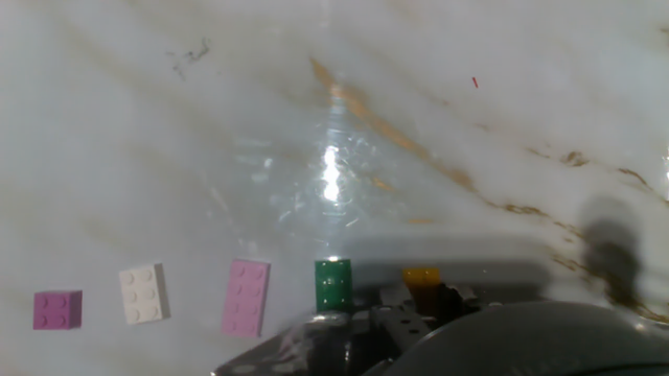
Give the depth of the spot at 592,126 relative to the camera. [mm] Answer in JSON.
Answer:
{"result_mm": 221}
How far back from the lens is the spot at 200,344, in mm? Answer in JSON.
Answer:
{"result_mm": 215}
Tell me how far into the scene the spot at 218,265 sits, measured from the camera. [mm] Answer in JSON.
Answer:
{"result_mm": 218}
